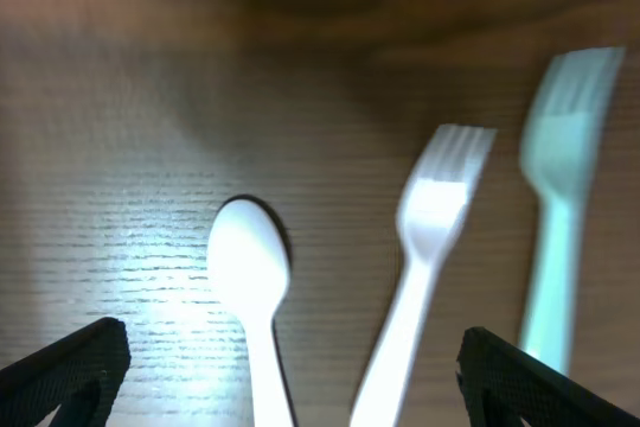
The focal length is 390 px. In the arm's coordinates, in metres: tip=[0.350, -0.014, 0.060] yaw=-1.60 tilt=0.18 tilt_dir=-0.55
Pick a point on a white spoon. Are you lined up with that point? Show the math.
White spoon: at (248, 261)
Spot straight below the gripper: (276, 250)
Offset right in the image ≈ -0.012 m
Offset up in the image ≈ -0.004 m
Image right, in the arm's axes = (cos(yaw), sin(yaw)) = (cos(-1.60), sin(-1.60)) = (-0.029, -1.000)
Image up, in the arm's axes = (-sin(yaw), cos(yaw)) = (1.000, -0.029)
Move = offset right · image right + offset up · image up = -0.012 · (-0.029, -1.000) + (-0.004) · (1.000, -0.029) = (-0.004, 0.012) m
New position = tip + move = (0.350, -0.014) + (-0.004, 0.012) = (0.346, -0.002) m
Distance to move = √((-0.004)² + 0.012²) = 0.013 m
Lined up (within 0.02 m)? 0.013 < 0.02, so yes
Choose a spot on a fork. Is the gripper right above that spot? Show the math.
Fork: at (442, 182)
Spot straight below the gripper: (276, 250)
Offset right in the image ≈ 0.068 m
Offset up in the image ≈ 0.029 m
Image right, in the arm's axes = (cos(yaw), sin(yaw)) = (cos(-1.60), sin(-1.60)) = (-0.029, -1.000)
Image up, in the arm's axes = (-sin(yaw), cos(yaw)) = (1.000, -0.029)
Move = offset right · image right + offset up · image up = 0.068 · (-0.029, -1.000) + 0.029 · (1.000, -0.029) = (0.027, -0.069) m
New position = tip + move = (0.350, -0.014) + (0.027, -0.069) = (0.377, -0.083) m
Distance to move = √(0.027² + (-0.069)²) = 0.074 m
Lined up (within 0.02 m)? 0.074 ≥ 0.02, so no
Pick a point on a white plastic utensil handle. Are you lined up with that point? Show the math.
White plastic utensil handle: at (377, 408)
Spot straight below the gripper: (276, 250)
Offset right in the image ≈ 0.051 m
Offset up in the image ≈ -0.088 m
Image right, in the arm's axes = (cos(yaw), sin(yaw)) = (cos(-1.60), sin(-1.60)) = (-0.029, -1.000)
Image up, in the arm's axes = (-sin(yaw), cos(yaw)) = (1.000, -0.029)
Move = offset right · image right + offset up · image up = 0.051 · (-0.029, -1.000) + (-0.088) · (1.000, -0.029) = (-0.089, -0.048) m
New position = tip + move = (0.350, -0.014) + (-0.089, -0.048) = (0.261, -0.062) m
Distance to move = √((-0.089)² + (-0.048)²) = 0.101 m
Lined up (within 0.02 m)? 0.101 ≥ 0.02, so no
